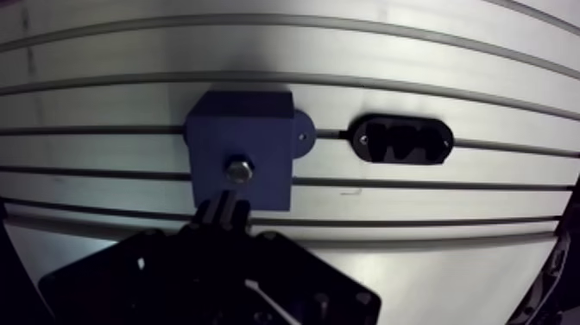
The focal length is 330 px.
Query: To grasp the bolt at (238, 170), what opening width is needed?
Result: 1.8 centimeters
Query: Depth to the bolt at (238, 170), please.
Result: 22.6 centimeters
